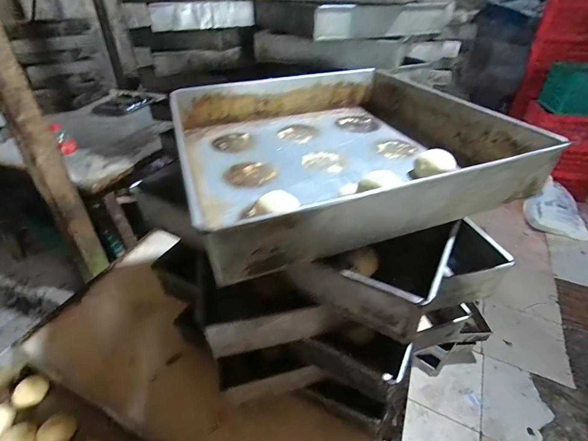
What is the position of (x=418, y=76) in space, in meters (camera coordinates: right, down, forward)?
(0.358, -0.412, 0.907)

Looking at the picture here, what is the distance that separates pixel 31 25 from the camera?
178.0 cm

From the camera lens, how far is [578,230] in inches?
82.41

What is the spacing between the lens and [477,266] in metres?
0.481

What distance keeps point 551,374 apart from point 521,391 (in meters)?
0.220

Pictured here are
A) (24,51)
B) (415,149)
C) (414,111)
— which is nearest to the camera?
(415,149)

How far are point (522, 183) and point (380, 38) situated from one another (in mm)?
588

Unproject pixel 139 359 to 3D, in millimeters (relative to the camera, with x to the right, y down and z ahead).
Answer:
(-308, 276, 630)

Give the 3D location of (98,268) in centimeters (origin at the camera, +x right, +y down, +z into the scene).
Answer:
(-82.1, 20.1, 133.1)

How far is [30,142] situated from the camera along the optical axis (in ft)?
3.369

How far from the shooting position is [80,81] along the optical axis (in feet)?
6.803

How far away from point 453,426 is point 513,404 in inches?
11.33

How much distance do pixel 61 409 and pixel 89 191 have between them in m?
0.954

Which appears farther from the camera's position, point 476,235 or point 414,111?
point 414,111

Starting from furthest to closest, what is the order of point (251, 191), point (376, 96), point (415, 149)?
point (376, 96) → point (415, 149) → point (251, 191)

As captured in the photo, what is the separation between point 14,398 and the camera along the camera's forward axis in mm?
525

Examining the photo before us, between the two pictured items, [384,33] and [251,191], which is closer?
[251,191]

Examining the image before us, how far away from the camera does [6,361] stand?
21.39 inches

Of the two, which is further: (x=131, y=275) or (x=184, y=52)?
(x=184, y=52)

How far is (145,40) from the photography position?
1.048 metres

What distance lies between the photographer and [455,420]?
1.301 m

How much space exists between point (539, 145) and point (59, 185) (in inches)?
53.87

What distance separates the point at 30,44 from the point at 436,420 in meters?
2.826
